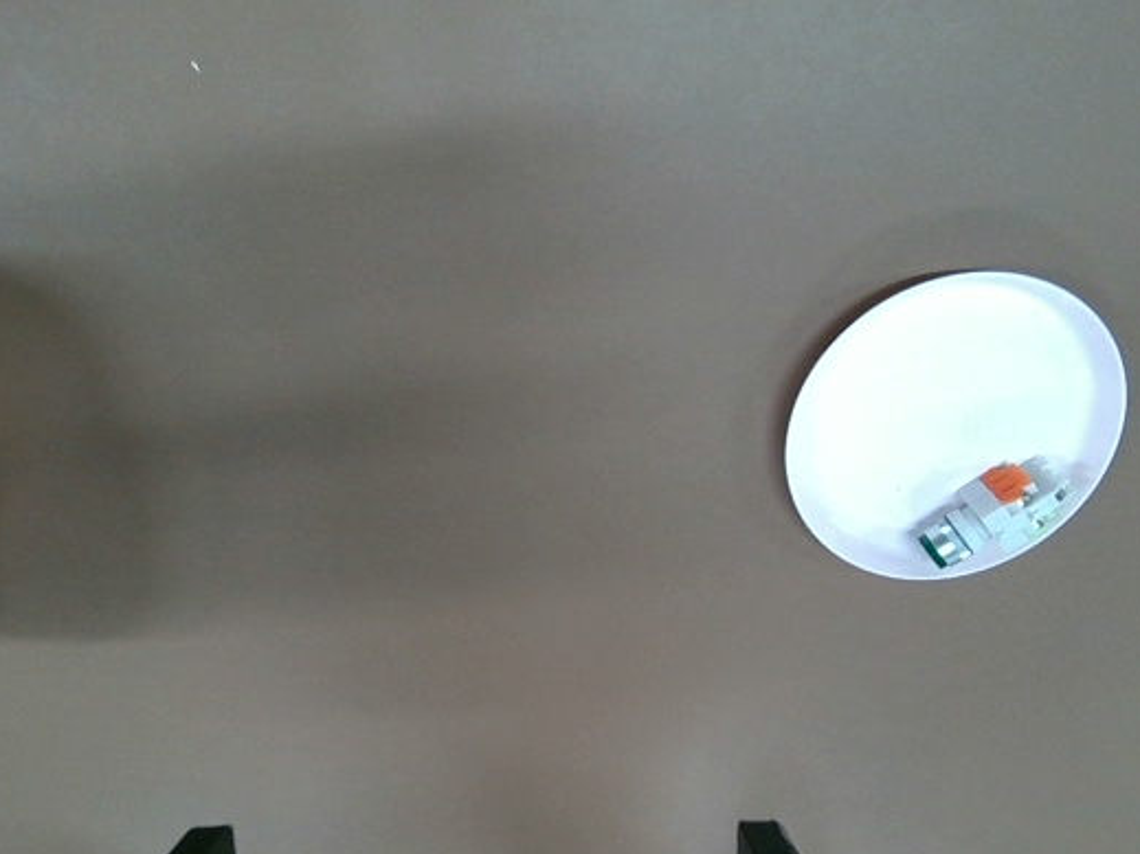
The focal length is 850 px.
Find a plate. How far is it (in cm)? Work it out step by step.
Pixel: (974, 372)
Edge pixels: (789, 425), (1121, 425)
Apparent size = 1121 − 789 = 332 px
Real size ≈ 18.5 cm
Distance from the camera = focal length × real size ÷ apparent size = 850 × 18.5 ÷ 332 = 47.4 cm
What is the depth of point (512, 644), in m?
0.57
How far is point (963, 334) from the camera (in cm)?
46.2
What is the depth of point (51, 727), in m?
0.63
